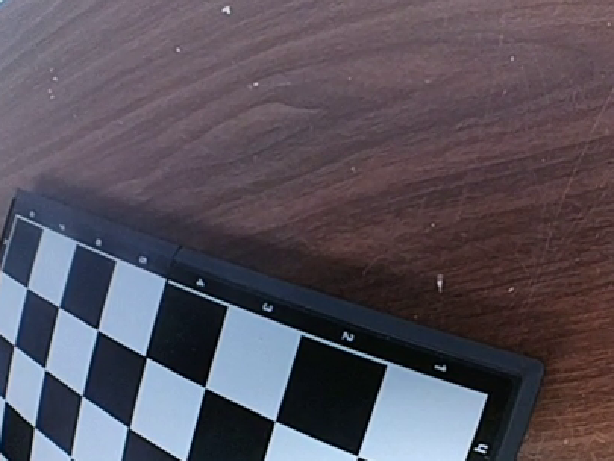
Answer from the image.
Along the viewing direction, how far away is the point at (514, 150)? about 0.169m
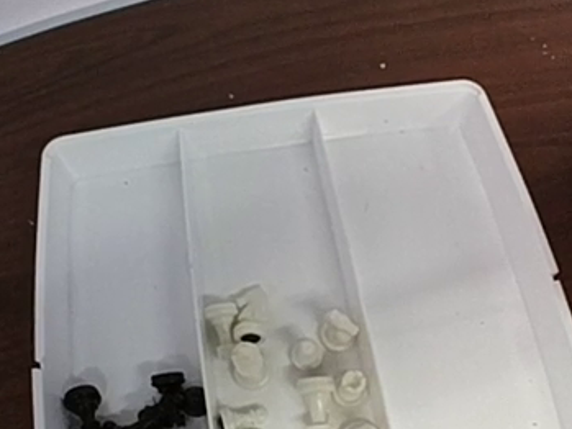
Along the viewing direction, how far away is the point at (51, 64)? about 0.397m
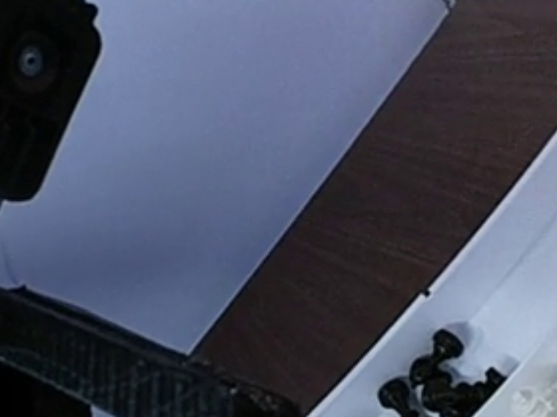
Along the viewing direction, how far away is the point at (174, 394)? about 0.089m
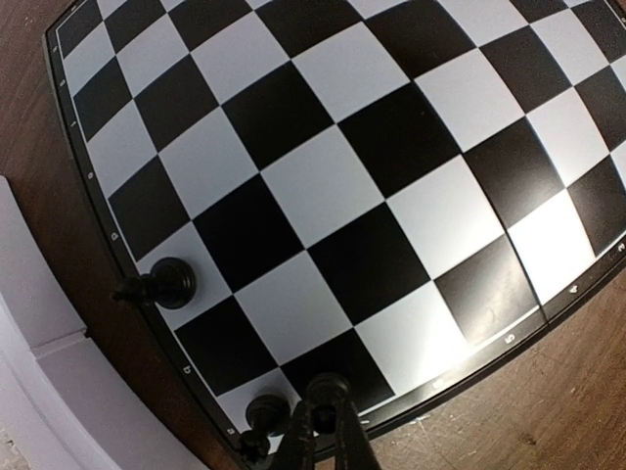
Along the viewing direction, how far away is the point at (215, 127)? about 0.114m
